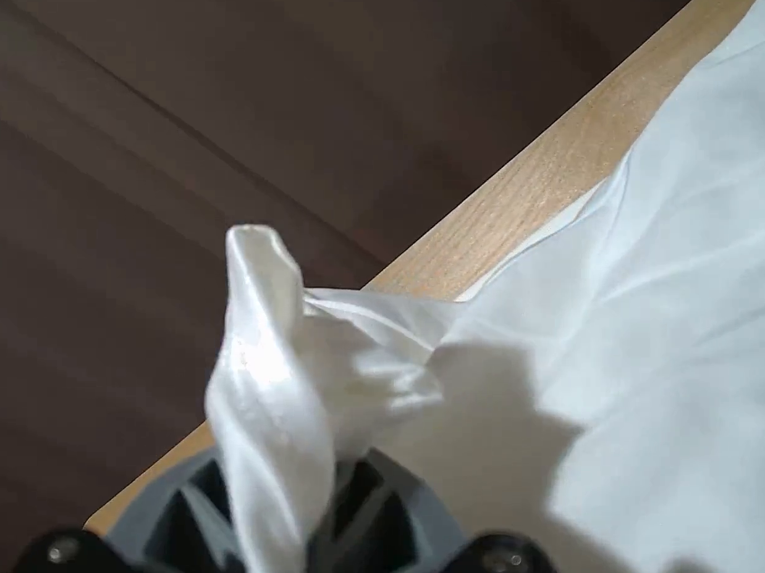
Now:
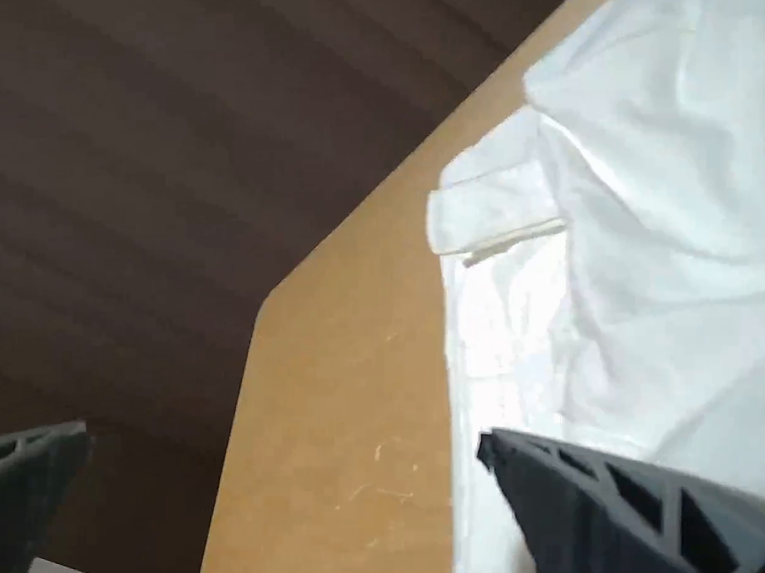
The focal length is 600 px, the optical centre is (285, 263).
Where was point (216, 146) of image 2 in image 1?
[36, 301]
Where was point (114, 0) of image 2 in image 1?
out of view
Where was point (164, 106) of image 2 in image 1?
out of view
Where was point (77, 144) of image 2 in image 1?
out of view
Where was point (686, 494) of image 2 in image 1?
on the gripper
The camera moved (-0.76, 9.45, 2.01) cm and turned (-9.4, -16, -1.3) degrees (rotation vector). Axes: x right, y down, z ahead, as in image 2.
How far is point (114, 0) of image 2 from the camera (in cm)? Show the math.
Same point in image 1: out of view, so can't triangulate
Estimated depth ≈ 89.0 cm
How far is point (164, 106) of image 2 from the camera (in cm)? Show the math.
Same point in image 1: out of view, so can't triangulate
Estimated depth ≈ 102.3 cm
